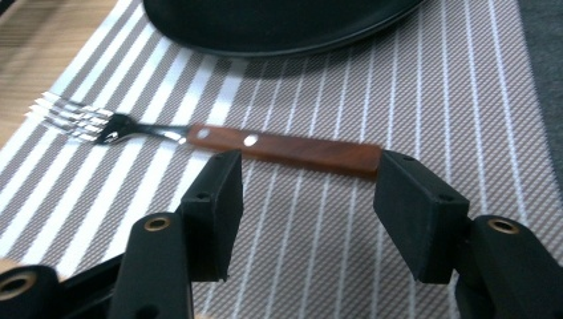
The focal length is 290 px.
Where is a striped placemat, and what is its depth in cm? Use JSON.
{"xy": [422, 91], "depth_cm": 14.8}
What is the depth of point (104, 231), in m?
0.14
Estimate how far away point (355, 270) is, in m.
0.11
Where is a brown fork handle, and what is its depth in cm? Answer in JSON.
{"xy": [340, 157], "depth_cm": 12.8}
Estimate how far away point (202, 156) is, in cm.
15.4
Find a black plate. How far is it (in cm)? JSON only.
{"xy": [229, 28], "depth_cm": 18.9}
